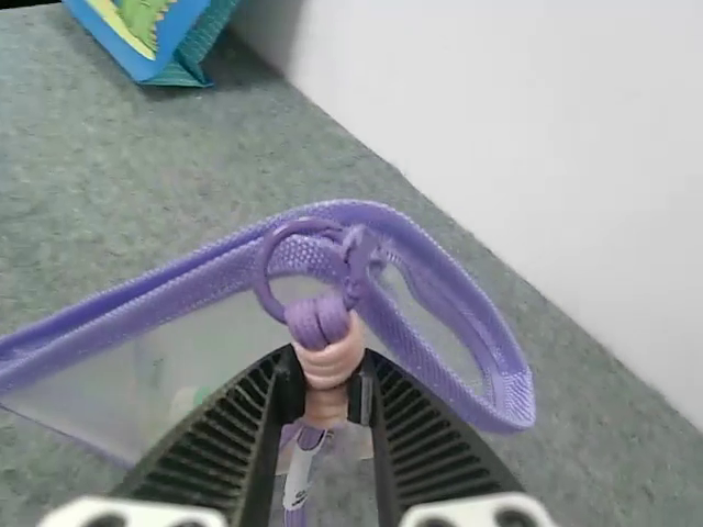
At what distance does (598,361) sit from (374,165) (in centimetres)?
28.3

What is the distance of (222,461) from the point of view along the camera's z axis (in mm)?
85

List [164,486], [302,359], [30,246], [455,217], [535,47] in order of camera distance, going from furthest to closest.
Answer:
[455,217] > [535,47] > [30,246] > [302,359] > [164,486]

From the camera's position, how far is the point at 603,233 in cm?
41.1

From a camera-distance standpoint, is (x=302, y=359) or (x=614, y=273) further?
(x=614, y=273)

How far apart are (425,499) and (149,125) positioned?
0.463m

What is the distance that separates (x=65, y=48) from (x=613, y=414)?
23.98 inches

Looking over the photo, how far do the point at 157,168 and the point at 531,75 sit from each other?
1.048ft

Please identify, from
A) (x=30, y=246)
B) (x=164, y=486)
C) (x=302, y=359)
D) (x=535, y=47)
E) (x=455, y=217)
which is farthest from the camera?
(x=455, y=217)

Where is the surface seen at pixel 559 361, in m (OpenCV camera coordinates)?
(0.168, 0.083, 0.423)

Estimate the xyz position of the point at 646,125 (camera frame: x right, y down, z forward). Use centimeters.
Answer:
(20.5, -10.0, 35.8)

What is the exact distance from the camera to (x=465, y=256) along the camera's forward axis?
18.59 inches

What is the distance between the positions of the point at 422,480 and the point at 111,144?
43.8 centimetres

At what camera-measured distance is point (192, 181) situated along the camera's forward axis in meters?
0.429

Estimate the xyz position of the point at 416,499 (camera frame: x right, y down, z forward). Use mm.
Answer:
(8, 36, 77)

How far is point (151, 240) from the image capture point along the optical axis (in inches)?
14.88

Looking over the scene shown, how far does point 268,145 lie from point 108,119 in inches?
5.62

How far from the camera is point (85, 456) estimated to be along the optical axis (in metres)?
0.276

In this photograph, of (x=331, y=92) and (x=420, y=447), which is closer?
(x=420, y=447)

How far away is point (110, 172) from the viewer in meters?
0.409

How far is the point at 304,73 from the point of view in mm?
552

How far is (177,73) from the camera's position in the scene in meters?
0.486

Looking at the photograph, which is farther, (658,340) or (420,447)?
(658,340)
